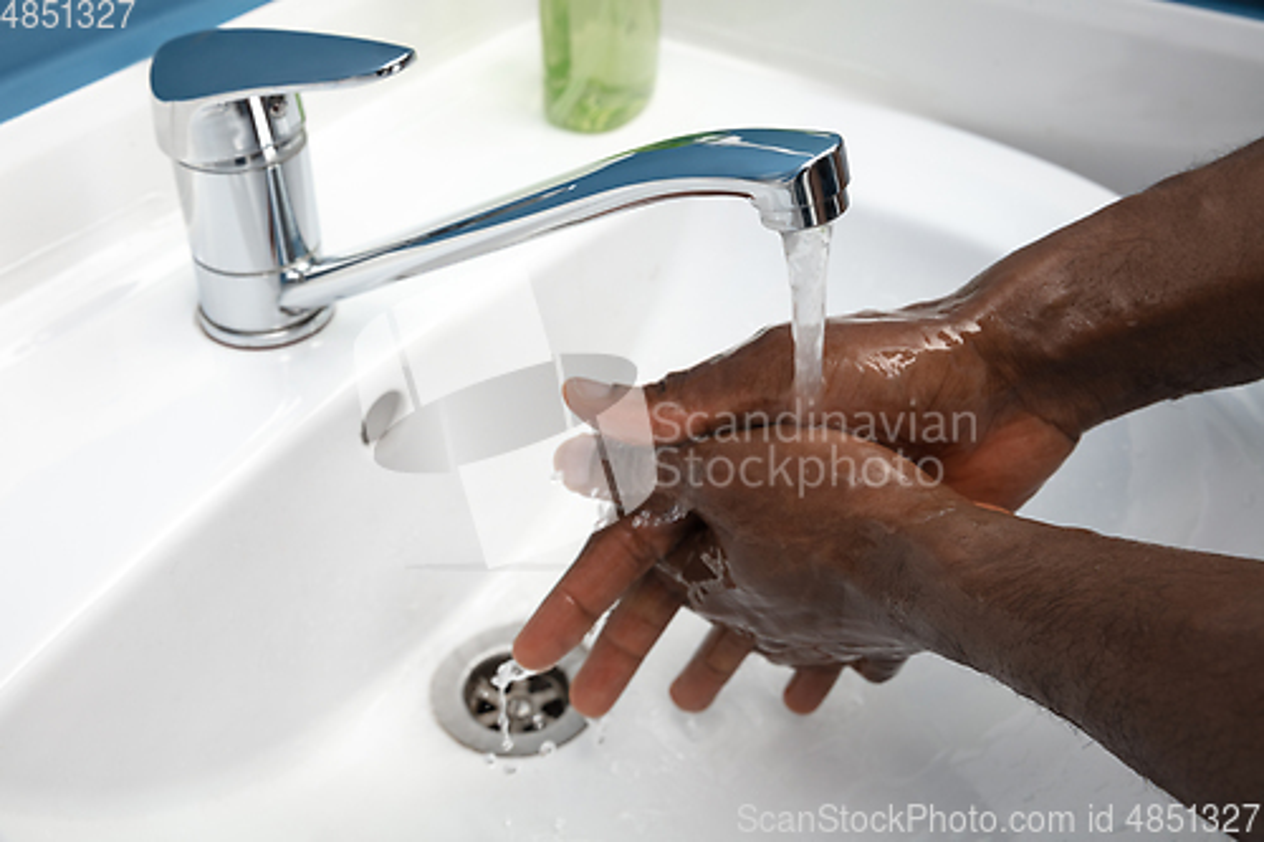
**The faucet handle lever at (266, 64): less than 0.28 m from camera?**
No.

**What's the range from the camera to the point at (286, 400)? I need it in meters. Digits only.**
0.669

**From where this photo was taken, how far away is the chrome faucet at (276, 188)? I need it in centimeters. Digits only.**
63.9

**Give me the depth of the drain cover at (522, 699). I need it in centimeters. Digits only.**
74.8

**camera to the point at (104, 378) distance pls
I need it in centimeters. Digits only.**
67.2

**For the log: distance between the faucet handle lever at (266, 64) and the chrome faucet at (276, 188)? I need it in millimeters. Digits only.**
51

